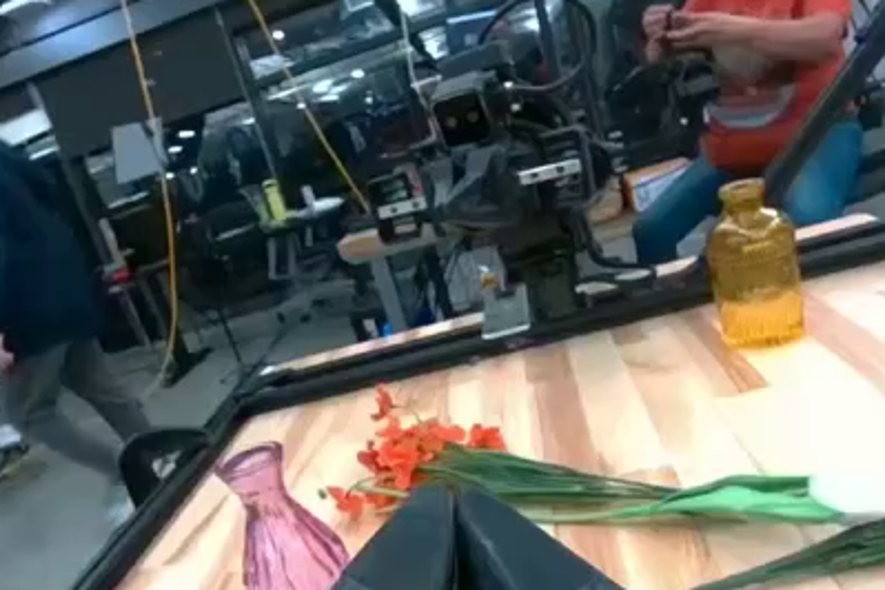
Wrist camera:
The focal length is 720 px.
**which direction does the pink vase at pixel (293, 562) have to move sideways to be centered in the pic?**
right

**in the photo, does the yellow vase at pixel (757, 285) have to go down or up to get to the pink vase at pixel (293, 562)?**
down

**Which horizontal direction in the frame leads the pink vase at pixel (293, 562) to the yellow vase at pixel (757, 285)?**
right

